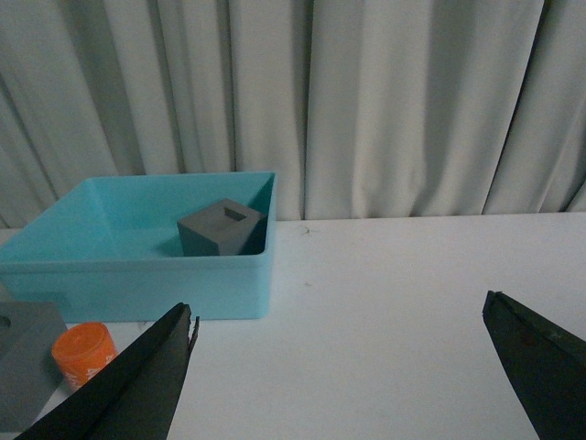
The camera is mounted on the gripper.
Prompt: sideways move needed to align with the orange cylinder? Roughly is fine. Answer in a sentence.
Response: Taken left-right from the claw, the orange cylinder is located 19 centimeters left.

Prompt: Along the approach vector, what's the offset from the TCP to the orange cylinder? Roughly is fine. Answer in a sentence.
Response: Looking down the gripper's axis, the fingertips are behind the orange cylinder by 14 centimeters.

